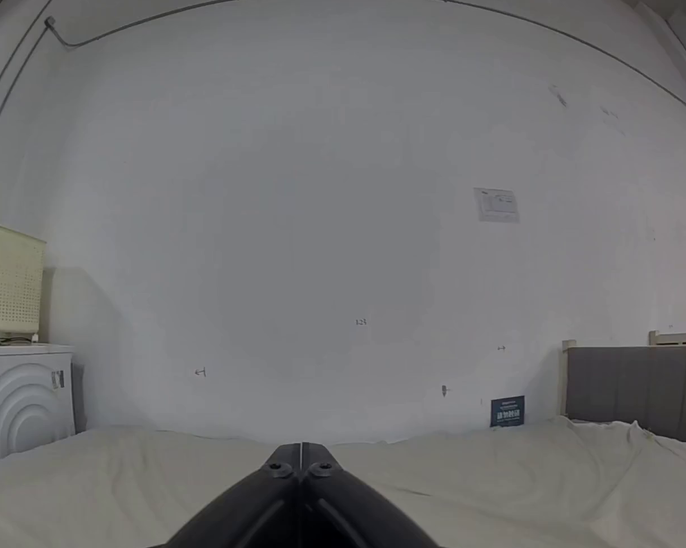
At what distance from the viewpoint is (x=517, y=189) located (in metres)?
1.410

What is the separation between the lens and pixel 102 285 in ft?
3.915

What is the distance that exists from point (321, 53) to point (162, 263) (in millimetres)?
1378

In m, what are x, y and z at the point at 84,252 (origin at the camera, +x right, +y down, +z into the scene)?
(-1.245, -0.141, 1.219)

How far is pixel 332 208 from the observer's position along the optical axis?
1.323 meters

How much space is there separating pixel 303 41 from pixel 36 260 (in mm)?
1804

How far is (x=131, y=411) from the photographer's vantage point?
108.3 centimetres

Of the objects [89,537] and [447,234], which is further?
[447,234]

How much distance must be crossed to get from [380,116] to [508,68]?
1.011 metres

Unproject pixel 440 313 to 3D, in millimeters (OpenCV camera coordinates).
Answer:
(396, 155, 1261)

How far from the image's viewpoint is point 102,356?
1126 mm

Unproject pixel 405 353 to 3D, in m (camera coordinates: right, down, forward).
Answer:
(0.247, 0.307, 1.217)

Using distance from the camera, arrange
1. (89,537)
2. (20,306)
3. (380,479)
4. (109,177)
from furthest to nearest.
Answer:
(109,177) → (20,306) → (380,479) → (89,537)

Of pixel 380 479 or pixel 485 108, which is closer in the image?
pixel 380 479

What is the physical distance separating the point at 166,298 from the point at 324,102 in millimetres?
1174

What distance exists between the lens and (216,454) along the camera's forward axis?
2.829 ft

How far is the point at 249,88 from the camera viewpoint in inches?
56.56

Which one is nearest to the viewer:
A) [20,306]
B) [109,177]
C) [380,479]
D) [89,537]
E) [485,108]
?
[89,537]

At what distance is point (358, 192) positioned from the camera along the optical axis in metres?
1.344

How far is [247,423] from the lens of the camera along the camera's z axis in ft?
3.647

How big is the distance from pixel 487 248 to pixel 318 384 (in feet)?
3.010

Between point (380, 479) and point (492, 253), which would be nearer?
point (380, 479)

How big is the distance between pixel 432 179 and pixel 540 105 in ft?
3.288
